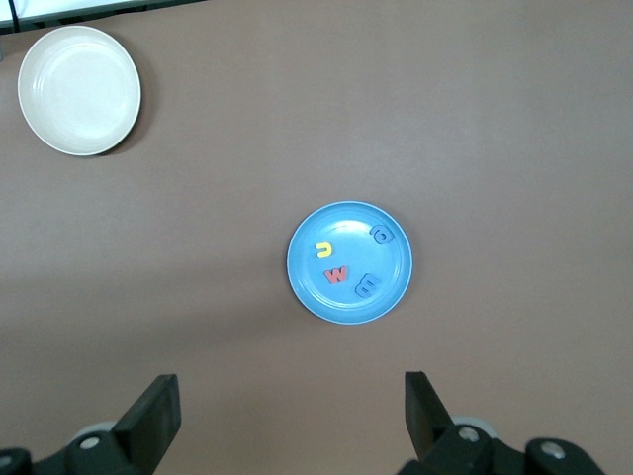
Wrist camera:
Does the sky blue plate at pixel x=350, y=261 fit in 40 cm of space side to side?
yes
